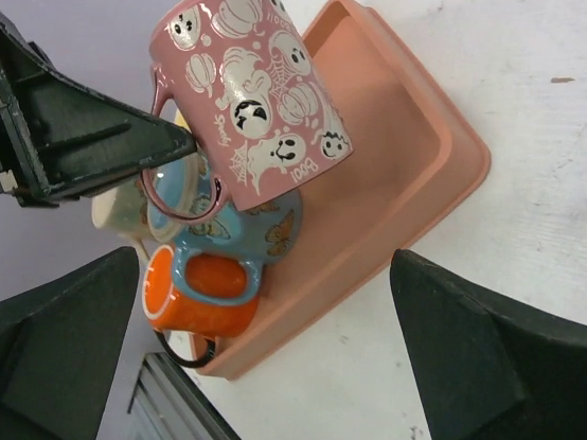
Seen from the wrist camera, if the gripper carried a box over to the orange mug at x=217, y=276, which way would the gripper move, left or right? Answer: left
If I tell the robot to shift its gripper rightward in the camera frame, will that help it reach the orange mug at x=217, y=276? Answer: no
